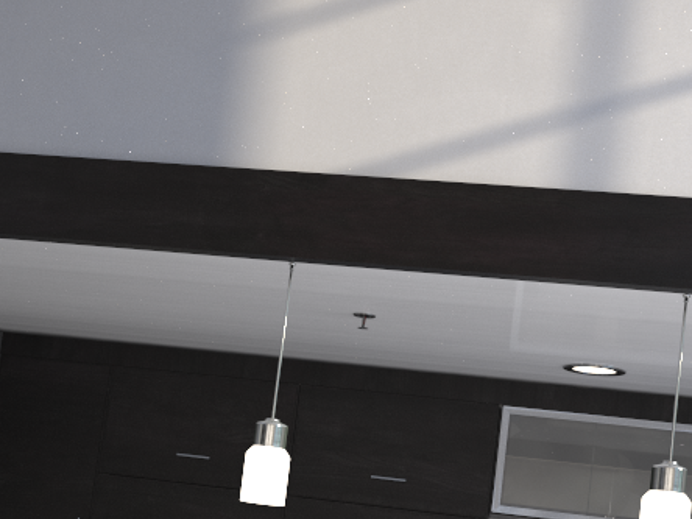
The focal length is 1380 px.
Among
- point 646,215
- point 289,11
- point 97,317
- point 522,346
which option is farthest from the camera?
point 97,317

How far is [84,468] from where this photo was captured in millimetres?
5060

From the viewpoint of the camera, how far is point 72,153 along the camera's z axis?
3200 millimetres

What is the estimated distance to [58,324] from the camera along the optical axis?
4956 mm

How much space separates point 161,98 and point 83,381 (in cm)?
218

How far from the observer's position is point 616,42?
122 inches

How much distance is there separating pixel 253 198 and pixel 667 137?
35.0 inches

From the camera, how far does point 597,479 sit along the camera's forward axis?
15.8 feet

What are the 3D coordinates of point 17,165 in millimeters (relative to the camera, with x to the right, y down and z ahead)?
(-757, -217, 3179)

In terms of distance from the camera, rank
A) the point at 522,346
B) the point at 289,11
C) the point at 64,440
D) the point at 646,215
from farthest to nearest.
the point at 64,440
the point at 522,346
the point at 289,11
the point at 646,215

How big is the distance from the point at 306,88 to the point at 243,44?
0.18 m

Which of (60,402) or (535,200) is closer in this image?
(535,200)

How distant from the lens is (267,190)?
3091 millimetres

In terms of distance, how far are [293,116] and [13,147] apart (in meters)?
0.66

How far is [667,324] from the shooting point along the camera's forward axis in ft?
12.2

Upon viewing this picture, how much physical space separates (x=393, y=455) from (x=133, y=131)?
2111 millimetres

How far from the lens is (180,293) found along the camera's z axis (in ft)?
13.4

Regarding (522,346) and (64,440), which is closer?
(522,346)

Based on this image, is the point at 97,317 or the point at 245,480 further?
the point at 97,317

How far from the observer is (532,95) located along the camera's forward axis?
3.10m

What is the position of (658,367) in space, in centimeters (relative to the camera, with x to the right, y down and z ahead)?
(96, 34, 437)

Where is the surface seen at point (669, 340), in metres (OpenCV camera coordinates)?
(0.89, 0.23, 3.94)

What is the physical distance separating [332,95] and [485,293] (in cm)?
75
